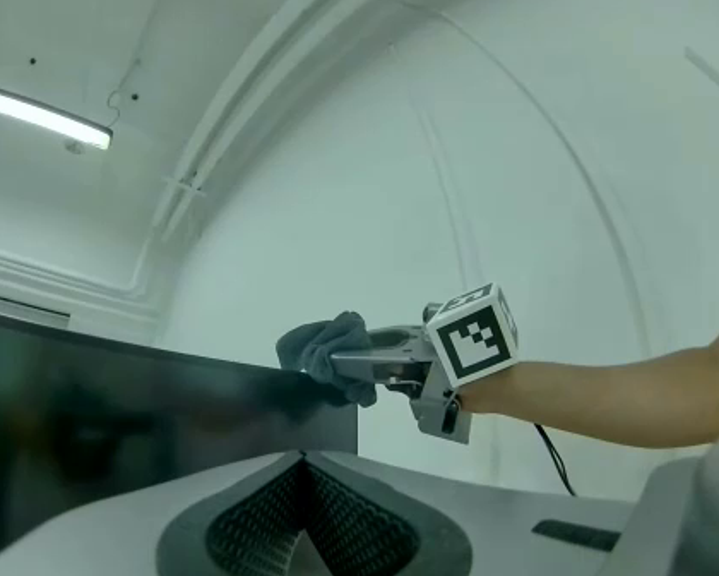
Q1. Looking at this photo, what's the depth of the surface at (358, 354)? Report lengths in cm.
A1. The camera is 27.5 cm from the surface at (358, 354).

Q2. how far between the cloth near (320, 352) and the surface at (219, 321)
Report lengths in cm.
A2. roughly 140.7 cm

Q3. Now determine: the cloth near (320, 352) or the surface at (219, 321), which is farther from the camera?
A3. The surface at (219, 321) is further.

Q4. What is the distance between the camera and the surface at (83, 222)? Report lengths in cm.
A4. It's 186.3 cm away.

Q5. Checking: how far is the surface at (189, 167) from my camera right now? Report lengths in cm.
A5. Around 174.7 cm.

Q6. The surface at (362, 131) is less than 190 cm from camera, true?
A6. Yes.

